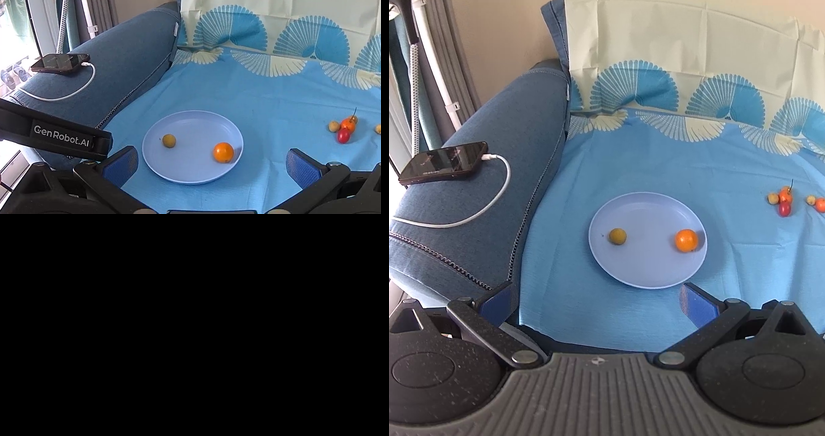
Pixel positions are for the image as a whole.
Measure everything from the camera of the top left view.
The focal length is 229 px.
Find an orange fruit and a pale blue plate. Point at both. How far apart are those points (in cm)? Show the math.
Orange fruit: at (223, 152), depth ≈ 38.7 cm
Pale blue plate: at (191, 175), depth ≈ 37.6 cm
Gap across the image ≈ 6.8 cm
Depth gap = 38.7 - 37.6 = 1.1 cm
Distance = √(gap across the image² + depth gap²) = √(6.8² + 1.1²) = 6.9 cm
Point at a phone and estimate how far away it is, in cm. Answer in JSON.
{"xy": [61, 64], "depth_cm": 40.5}
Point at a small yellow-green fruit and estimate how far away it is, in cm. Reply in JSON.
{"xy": [168, 141], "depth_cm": 42.7}
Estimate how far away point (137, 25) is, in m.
0.643
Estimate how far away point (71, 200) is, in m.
0.056
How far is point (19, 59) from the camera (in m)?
1.697
